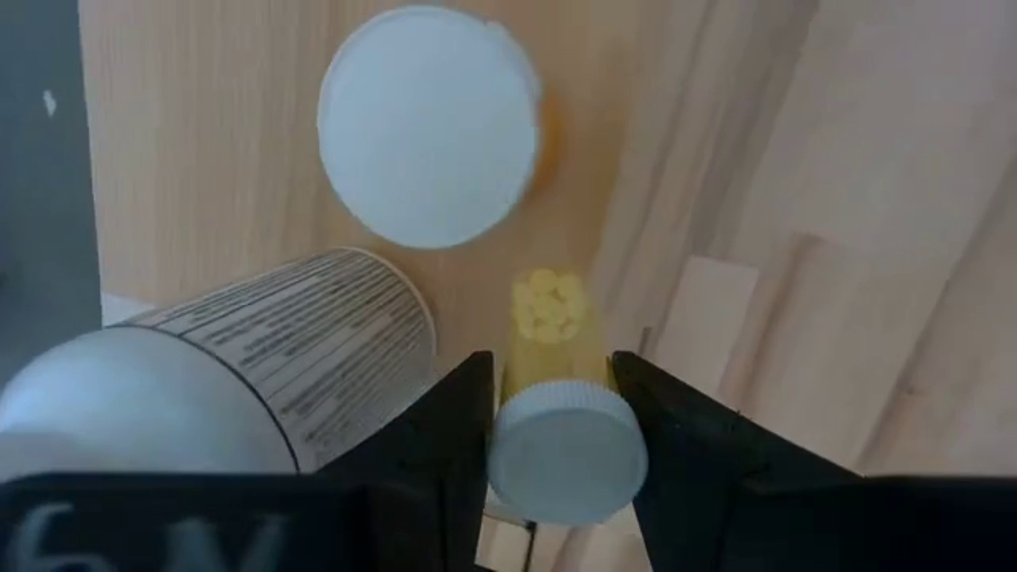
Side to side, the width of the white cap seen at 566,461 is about 2.4 cm.
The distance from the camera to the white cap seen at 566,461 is 8.1 cm.
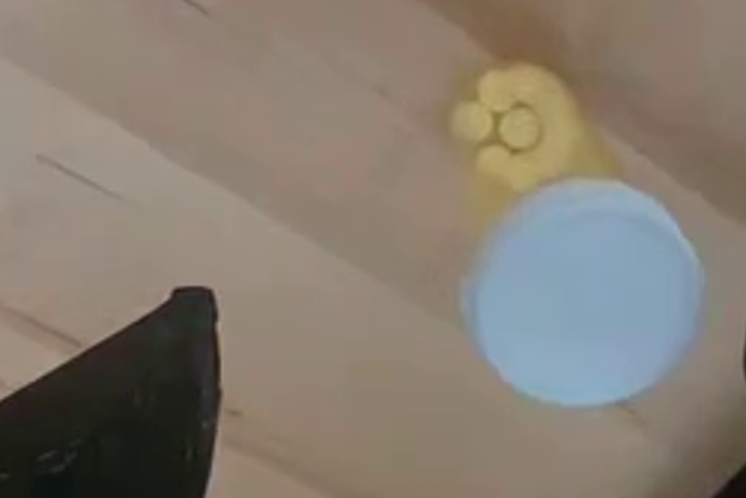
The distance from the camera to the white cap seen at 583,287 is 10.3 cm.
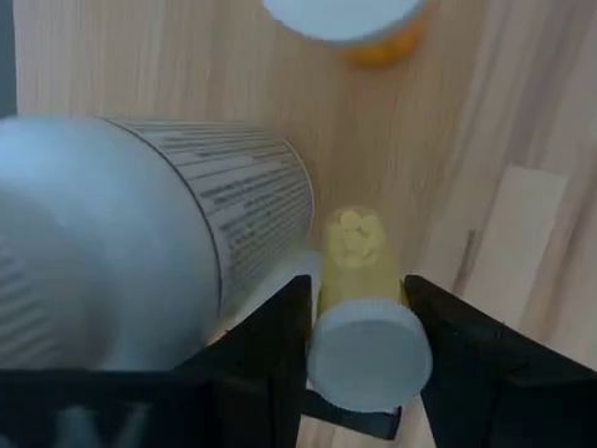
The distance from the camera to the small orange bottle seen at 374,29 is 8.2 cm.
